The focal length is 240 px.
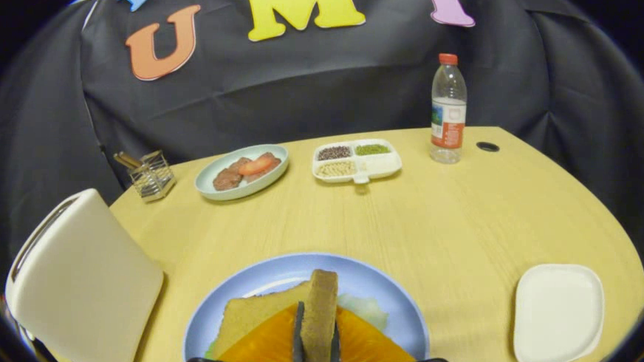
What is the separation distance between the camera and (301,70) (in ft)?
2.071

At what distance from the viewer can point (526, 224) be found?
224mm

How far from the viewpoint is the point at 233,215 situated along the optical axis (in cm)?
35.7

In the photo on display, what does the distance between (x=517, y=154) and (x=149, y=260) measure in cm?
71.0

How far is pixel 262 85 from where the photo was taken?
2.127 feet

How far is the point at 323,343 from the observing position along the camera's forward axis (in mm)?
83

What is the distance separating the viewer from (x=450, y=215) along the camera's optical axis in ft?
0.907

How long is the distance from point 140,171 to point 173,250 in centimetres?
26.0

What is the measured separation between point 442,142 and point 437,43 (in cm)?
48.1

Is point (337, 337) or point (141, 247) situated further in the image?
point (141, 247)

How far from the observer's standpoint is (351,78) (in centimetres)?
64.3

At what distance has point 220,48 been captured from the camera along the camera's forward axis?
1.887 ft

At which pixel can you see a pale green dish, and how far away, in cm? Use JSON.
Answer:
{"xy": [241, 171], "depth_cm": 46.3}

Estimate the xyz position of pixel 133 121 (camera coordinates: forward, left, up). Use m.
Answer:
(0.636, 0.689, 0.275)

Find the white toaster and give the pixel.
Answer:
[83, 284]

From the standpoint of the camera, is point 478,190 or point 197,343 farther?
point 478,190

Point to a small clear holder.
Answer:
(151, 173)

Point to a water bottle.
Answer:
(448, 110)

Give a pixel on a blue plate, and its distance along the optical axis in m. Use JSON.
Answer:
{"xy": [289, 269], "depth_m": 0.218}

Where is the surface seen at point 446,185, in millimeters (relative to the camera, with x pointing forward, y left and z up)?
(343, -198, -3)

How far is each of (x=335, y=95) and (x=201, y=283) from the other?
642 mm

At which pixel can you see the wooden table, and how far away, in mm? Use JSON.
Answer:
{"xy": [437, 221], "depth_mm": 271}

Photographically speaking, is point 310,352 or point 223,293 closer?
point 310,352
